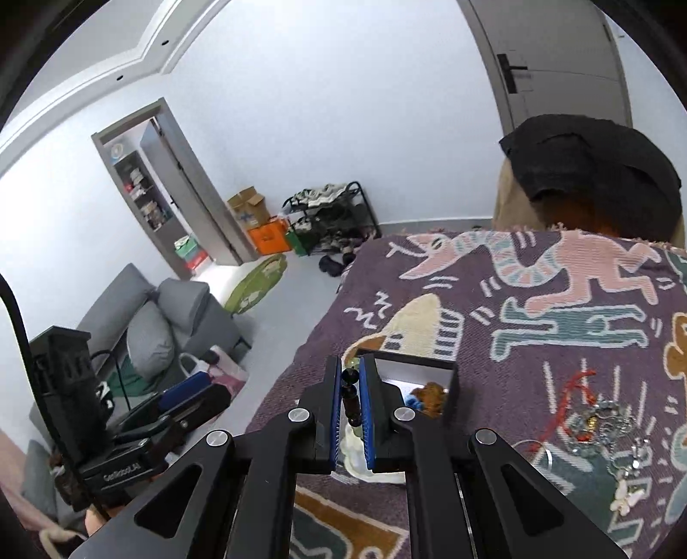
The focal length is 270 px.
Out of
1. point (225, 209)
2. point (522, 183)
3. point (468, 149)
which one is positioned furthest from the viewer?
point (225, 209)

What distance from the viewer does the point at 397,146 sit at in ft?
4.929

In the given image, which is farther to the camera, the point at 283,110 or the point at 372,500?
the point at 283,110

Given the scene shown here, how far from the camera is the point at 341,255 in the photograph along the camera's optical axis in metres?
1.986

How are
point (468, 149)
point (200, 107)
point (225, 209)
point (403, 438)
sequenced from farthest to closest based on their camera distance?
1. point (225, 209)
2. point (200, 107)
3. point (468, 149)
4. point (403, 438)

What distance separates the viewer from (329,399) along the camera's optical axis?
0.285ft

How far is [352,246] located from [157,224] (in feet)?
9.615

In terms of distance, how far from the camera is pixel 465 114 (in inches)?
45.93

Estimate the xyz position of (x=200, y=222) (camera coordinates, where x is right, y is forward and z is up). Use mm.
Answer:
(-1614, 2647, 665)

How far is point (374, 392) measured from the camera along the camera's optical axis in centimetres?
9.0

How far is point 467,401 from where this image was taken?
22.8cm

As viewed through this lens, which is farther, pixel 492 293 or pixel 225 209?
pixel 225 209

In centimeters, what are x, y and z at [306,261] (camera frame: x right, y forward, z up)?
(-31.2, 222.3, 15.5)

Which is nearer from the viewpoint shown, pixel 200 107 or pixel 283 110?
pixel 283 110

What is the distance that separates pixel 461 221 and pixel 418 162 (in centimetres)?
49.9

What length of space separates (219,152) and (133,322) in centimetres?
170.7

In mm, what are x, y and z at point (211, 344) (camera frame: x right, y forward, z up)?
(-762, 1362, -366)

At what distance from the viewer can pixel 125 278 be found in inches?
57.34

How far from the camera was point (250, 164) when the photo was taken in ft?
6.908

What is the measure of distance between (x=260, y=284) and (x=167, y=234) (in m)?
1.936

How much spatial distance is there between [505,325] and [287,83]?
75.67 inches

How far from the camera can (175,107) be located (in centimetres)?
185.7

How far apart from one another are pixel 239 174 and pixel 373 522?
2607 mm
